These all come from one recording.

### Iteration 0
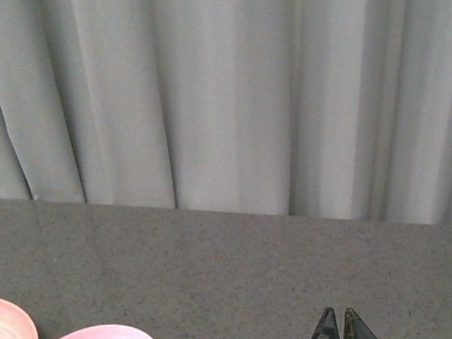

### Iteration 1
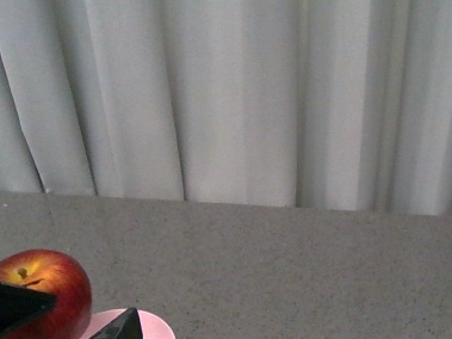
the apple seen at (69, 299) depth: 36.5 cm.
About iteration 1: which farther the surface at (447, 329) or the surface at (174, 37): The surface at (174, 37).
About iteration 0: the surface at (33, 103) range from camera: 67.4 cm.
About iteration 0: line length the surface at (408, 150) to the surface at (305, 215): 18.0 cm.
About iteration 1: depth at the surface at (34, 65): 66.6 cm.
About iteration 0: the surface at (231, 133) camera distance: 66.0 cm.
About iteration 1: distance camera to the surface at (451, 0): 56.1 cm.
